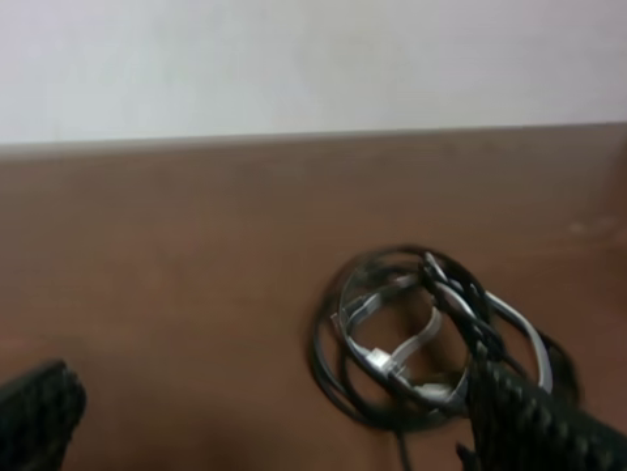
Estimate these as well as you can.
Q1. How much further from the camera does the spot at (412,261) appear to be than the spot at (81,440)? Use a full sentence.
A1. The difference in camera distance, the spot at (412,261) minus the spot at (81,440), is 186 mm.

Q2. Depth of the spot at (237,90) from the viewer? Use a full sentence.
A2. As far as I can tell, the spot at (237,90) is 583 mm from the camera.

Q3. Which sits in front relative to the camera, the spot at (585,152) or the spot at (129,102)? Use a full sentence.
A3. In the depth comparison of the spot at (585,152) and the spot at (129,102), the closer one is the spot at (129,102).

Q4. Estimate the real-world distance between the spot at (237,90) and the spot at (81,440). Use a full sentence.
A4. Going straight from the spot at (237,90) to the spot at (81,440) covers 476 mm.

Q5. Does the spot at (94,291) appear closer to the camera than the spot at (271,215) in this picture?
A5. yes

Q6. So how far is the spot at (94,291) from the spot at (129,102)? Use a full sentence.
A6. The spot at (94,291) and the spot at (129,102) are 306 mm apart.

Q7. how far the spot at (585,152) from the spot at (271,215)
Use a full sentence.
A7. From the spot at (585,152) to the spot at (271,215) it is 598 mm.

